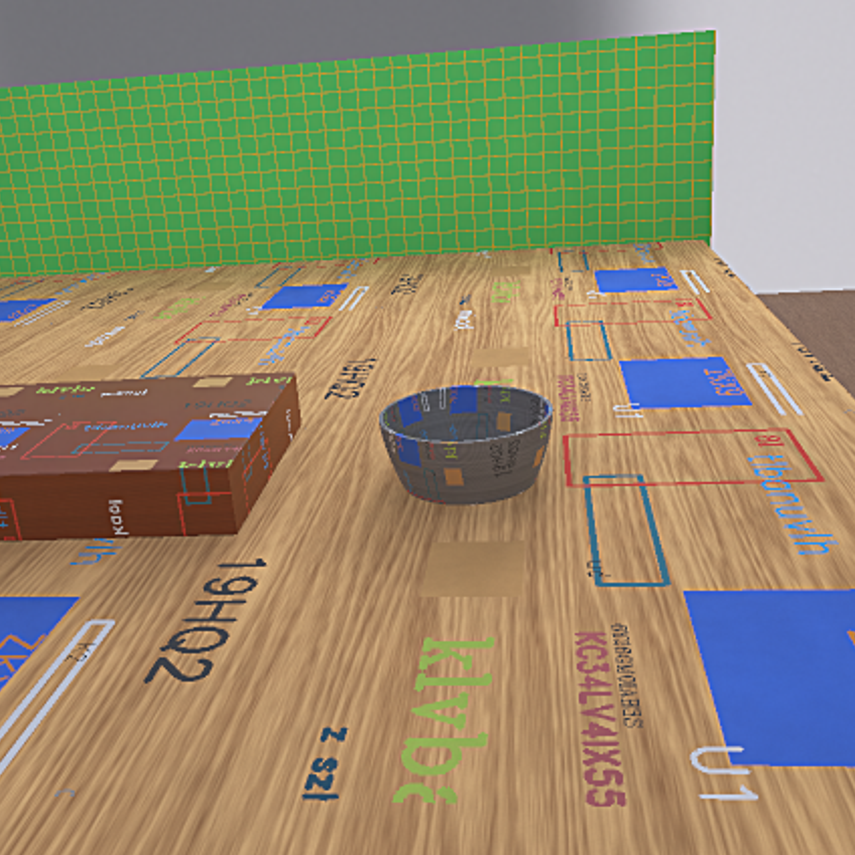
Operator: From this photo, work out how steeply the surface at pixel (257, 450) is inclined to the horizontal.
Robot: 90°
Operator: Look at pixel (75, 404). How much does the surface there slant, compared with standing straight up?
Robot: 90°
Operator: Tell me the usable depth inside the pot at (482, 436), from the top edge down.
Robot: 0.037m
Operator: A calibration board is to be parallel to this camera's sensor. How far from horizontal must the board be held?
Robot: 70°
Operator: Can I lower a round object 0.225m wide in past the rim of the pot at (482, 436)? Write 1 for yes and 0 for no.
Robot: 0
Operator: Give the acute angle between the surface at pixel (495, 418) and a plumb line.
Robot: 15°
